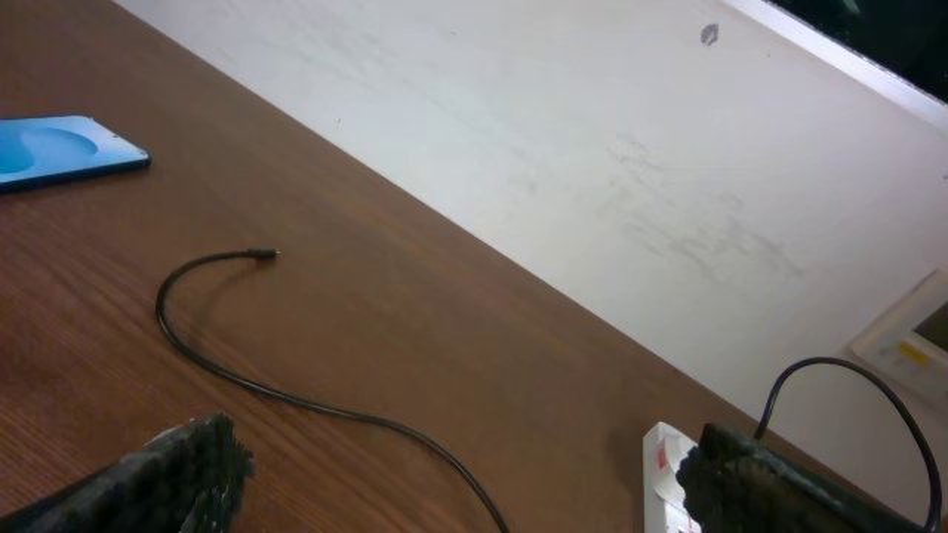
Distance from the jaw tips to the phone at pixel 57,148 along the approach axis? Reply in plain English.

The approach depth from the fingertips to the phone at pixel 57,148 is about 29.0 centimeters.

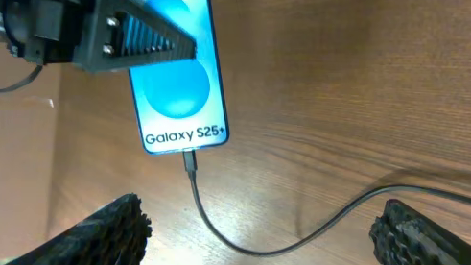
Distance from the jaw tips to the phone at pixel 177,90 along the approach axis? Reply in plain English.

The approach depth from the fingertips to the phone at pixel 177,90 is about 16.5 centimeters.

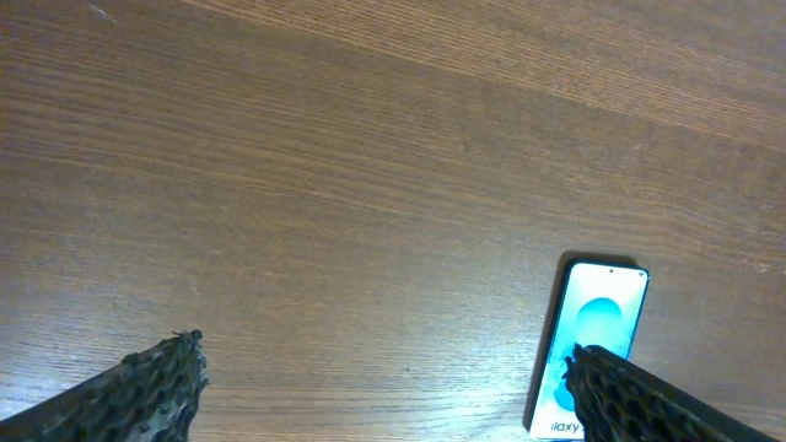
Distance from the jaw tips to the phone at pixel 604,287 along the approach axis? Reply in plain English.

The approach depth from the fingertips to the phone at pixel 604,287 is about 19.4 centimeters.

